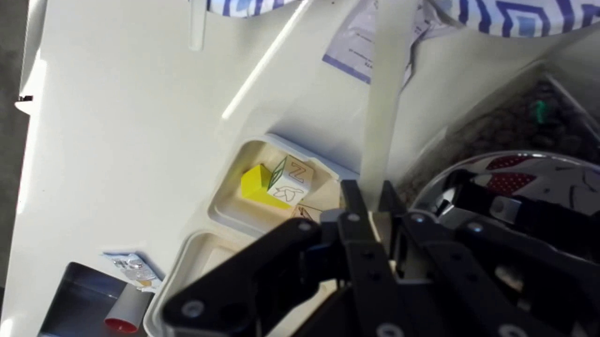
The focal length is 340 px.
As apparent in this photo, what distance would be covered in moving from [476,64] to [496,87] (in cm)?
2.7

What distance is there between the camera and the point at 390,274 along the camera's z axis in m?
0.09

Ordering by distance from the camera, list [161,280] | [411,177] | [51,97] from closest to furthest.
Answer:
1. [411,177]
2. [51,97]
3. [161,280]

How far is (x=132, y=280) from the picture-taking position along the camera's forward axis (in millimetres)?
547

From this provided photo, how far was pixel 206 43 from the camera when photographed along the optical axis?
26.6 centimetres

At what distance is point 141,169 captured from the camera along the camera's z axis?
376 mm

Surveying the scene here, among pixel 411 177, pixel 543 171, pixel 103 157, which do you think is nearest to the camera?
pixel 543 171

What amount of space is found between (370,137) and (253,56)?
0.16 metres

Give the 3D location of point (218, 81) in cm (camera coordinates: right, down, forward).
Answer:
(-7.0, -7.4, 28.7)

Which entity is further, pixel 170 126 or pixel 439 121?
pixel 170 126

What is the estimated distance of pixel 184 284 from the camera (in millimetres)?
427

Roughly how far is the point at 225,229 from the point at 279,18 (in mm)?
227

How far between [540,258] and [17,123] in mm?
2031

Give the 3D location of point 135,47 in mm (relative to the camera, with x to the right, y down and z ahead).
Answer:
(-134, -98, 276)

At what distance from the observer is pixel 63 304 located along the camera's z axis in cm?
76.6

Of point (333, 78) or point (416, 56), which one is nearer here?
point (416, 56)

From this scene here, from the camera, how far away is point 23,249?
0.55 meters

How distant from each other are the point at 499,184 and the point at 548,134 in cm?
3.8

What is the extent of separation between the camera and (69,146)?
366mm

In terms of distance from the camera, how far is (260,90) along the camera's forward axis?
0.29 m

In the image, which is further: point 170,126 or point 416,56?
point 170,126

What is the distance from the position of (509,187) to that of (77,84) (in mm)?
344

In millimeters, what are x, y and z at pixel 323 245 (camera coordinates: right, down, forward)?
(8, 26, 120)
